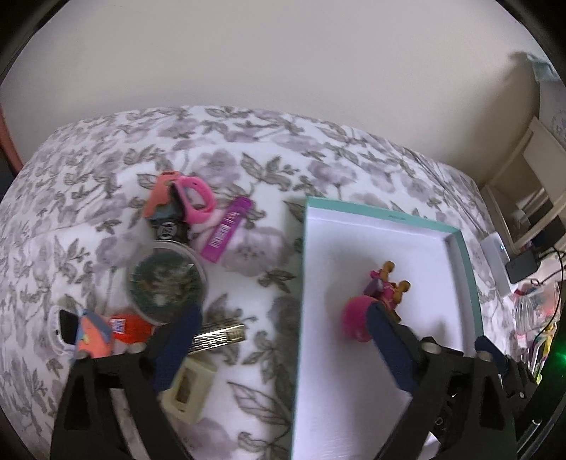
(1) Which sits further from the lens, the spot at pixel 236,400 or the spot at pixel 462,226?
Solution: The spot at pixel 462,226.
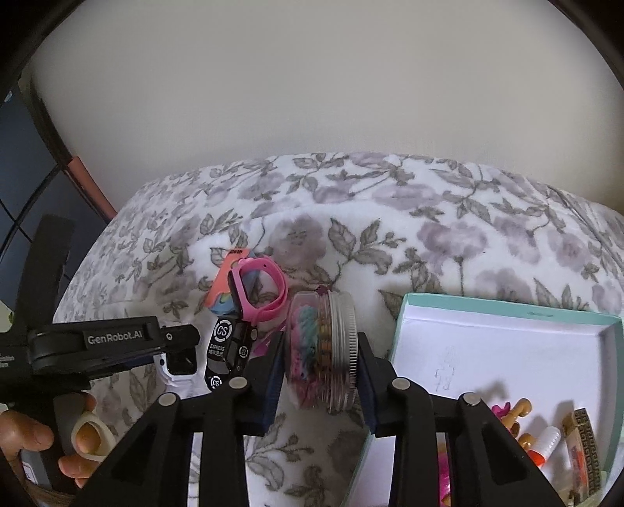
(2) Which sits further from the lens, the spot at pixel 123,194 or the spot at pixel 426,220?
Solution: The spot at pixel 123,194.
